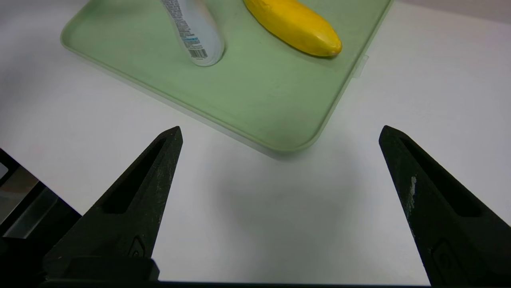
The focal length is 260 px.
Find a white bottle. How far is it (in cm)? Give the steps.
Position in the image: (201, 40)
Endpoints: (177, 36), (213, 19)
Size in the image = sqrt((213 - 177)^2 + (36 - 19)^2) = 40 px
Actual size: about 4.0 cm
Depth = focal length * actual size / size in the image = 260 * 4.0 / 40 = 26.0 cm
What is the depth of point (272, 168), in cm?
23.8
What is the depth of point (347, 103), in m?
0.249
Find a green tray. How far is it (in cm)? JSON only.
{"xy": [266, 93], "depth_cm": 26.7}
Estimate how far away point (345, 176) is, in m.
0.223
